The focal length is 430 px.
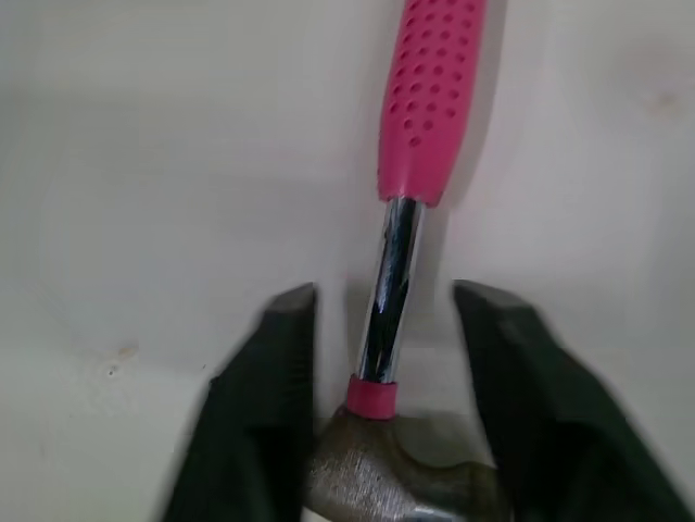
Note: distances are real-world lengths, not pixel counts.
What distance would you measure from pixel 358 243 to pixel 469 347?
40 mm

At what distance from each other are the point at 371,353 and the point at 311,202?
43mm

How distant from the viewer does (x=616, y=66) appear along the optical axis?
0.11 meters

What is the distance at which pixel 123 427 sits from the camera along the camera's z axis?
115mm

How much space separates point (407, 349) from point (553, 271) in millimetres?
41

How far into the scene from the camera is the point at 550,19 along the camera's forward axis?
0.374 feet

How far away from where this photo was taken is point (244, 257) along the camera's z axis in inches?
4.55

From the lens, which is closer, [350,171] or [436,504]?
[436,504]

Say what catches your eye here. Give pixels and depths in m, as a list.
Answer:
- bare steel shaft (389,272): 0.102 m

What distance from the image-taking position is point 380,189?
10.6 cm

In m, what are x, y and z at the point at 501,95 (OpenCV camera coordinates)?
(0.040, -0.043, 0.112)

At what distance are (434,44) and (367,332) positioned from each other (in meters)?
0.07

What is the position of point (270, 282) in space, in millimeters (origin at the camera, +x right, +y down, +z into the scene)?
(-21, 6, 114)

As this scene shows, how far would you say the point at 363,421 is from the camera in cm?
9.9

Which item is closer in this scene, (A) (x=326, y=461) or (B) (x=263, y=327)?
(B) (x=263, y=327)

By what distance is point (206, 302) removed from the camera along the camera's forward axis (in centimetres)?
11.6

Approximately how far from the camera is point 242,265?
115 mm
